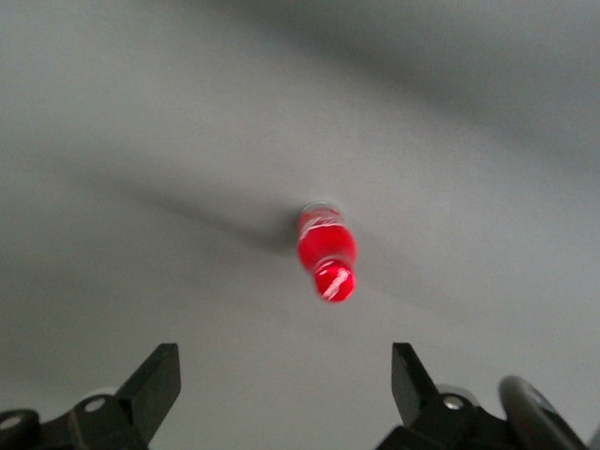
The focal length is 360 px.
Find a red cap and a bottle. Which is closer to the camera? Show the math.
Red cap: at (334, 277), depth ≈ 23.5 cm
Bottle: at (325, 243), depth ≈ 27.5 cm
Comparison: 23.5 < 27.5
Closer to the camera: red cap
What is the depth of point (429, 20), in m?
0.365
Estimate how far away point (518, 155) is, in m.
0.399
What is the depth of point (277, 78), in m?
0.376
